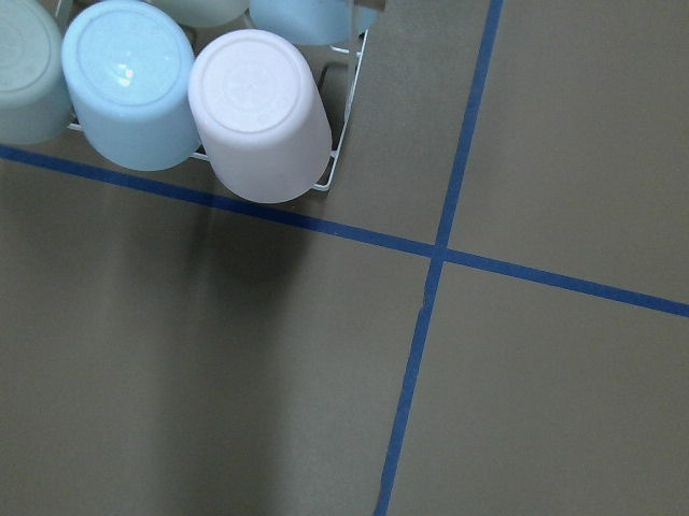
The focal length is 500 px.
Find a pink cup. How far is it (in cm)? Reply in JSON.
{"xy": [258, 114], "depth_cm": 22.5}
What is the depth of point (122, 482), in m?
0.372
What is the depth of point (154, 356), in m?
0.376
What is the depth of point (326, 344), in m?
0.380
